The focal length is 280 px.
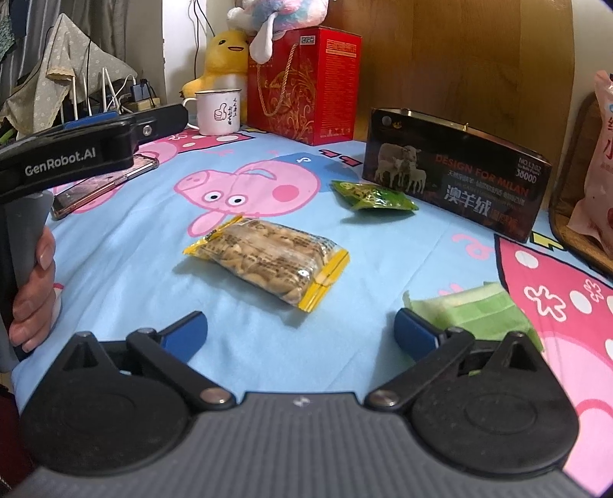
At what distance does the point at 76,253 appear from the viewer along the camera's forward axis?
0.658 ft

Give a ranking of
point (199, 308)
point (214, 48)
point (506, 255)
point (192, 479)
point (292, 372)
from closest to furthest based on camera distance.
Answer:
1. point (192, 479)
2. point (292, 372)
3. point (199, 308)
4. point (506, 255)
5. point (214, 48)

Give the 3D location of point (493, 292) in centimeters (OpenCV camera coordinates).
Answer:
(10.4, 2.5, 12.6)

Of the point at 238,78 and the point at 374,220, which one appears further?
the point at 238,78

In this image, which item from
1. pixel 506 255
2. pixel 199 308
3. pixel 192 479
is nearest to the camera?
pixel 192 479

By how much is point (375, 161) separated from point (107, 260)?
0.931ft

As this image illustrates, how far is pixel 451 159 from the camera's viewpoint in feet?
0.802

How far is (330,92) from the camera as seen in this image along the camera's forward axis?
408 millimetres

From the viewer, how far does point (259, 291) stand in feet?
0.564

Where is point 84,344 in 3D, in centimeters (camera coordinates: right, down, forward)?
(-6.7, 3.1, 6.7)

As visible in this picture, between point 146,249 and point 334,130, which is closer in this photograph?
point 146,249

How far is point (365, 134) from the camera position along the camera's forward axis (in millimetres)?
495

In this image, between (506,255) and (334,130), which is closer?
(506,255)

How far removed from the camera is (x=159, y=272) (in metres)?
0.183

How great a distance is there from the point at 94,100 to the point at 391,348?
37.03 inches

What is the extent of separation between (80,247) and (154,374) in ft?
0.716

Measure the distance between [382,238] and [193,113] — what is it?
1.544ft

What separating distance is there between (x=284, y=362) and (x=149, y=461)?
10.2 cm

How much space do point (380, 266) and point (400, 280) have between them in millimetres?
18

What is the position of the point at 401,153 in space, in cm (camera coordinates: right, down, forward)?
(10.8, -9.7, 27.8)

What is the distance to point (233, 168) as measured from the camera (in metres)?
0.340

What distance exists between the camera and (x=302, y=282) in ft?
0.514

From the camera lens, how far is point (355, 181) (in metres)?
0.314
